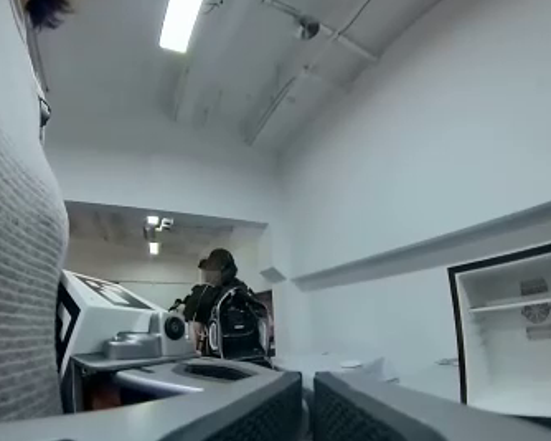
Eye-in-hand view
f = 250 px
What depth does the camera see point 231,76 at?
2.52 metres.

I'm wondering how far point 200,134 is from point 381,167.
2.26 metres.

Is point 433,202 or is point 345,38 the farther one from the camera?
Point 345,38.

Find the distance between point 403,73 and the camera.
1.71 metres.

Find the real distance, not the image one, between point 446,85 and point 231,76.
2.05 metres.

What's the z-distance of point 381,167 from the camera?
1.83 metres.

